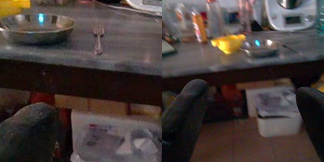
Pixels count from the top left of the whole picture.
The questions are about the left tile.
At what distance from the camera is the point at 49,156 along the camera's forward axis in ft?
0.298

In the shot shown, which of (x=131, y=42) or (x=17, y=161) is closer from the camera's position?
(x=17, y=161)

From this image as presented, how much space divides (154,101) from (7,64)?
0.284 meters

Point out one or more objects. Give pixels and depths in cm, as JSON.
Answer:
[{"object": "steel plate", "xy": [35, 26], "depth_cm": 59.8}, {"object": "fork", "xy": [98, 35], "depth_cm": 57.5}, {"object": "white bin", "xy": [115, 160], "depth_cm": 88.0}]

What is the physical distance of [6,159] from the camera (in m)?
0.067

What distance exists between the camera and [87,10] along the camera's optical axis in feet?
2.707

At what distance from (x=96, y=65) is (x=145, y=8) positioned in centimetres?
40.6

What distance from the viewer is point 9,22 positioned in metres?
0.586

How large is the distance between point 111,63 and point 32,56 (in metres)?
0.138

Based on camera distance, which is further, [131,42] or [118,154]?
[118,154]

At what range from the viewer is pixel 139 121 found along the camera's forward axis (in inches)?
39.98

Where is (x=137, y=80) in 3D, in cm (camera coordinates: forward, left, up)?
(46.4, -10.1, 0.1)

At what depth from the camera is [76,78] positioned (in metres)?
0.502

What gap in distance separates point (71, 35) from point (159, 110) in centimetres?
62.4

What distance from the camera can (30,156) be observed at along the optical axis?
0.076 metres

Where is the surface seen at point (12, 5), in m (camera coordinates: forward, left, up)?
(0.605, 0.140, 0.158)

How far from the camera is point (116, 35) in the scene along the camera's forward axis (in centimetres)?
59.1

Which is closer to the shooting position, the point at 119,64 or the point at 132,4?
the point at 119,64
